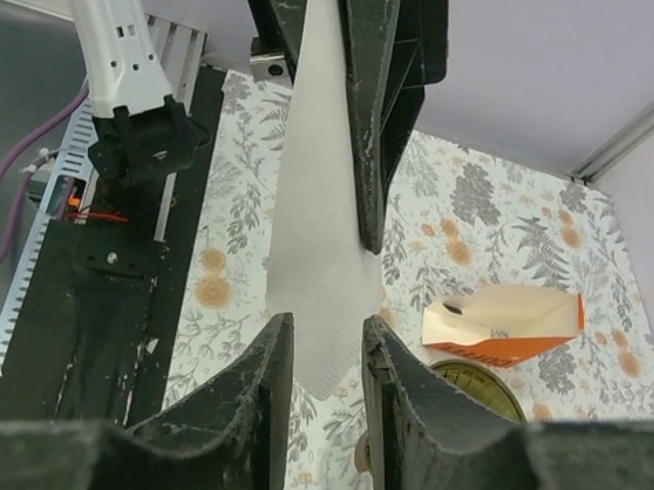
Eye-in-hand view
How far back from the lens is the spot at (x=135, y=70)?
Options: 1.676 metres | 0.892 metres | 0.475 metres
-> 0.475 metres
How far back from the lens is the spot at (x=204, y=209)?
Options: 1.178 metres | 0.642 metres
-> 0.642 metres
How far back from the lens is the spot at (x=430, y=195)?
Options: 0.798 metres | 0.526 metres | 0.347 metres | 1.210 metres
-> 0.798 metres
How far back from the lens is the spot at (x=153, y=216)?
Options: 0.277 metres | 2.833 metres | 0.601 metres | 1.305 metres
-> 0.601 metres
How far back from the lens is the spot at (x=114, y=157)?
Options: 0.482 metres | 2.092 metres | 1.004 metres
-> 0.482 metres
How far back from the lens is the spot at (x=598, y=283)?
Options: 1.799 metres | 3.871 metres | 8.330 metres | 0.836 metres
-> 0.836 metres
